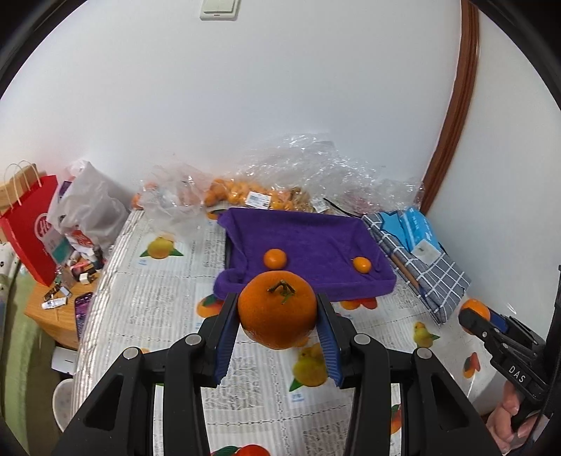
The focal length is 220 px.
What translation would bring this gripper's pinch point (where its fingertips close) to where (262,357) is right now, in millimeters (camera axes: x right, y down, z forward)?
(-20, 124, 141)

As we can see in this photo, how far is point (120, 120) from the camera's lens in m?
0.390

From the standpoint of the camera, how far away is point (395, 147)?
57.9cm

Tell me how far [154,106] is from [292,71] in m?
0.357

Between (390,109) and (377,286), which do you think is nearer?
(377,286)

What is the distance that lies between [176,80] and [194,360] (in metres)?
0.573

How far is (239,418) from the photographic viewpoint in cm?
19.9

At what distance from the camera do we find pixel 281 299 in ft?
0.324

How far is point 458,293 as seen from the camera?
0.395 metres

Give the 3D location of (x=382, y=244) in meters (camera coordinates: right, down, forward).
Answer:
(0.253, 0.002, 0.475)

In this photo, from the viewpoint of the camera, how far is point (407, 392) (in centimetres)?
5.1

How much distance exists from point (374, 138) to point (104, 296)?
2.554 feet

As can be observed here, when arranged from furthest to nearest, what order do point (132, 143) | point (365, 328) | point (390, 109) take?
point (390, 109) → point (132, 143) → point (365, 328)

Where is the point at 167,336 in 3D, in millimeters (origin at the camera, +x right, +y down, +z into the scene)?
(-159, 135, 262)

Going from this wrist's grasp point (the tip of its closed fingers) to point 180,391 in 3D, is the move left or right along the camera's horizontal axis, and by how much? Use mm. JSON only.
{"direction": "left", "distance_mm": 27}

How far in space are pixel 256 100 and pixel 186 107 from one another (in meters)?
0.175

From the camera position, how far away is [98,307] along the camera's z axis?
0.839 ft

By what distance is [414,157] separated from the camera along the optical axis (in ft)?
1.999

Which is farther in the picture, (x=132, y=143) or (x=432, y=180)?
(x=432, y=180)

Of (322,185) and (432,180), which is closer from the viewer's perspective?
(322,185)

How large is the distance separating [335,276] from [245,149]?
0.391 metres

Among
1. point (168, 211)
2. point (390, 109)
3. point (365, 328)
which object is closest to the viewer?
point (365, 328)

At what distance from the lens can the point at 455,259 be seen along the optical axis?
571 millimetres

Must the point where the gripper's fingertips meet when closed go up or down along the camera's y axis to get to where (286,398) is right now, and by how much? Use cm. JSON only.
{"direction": "down", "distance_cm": 16.8}

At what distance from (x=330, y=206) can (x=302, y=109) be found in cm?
27.1

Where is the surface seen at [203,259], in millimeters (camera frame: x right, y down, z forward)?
(-136, 29, 384)

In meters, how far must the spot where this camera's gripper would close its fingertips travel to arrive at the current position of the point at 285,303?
0.034
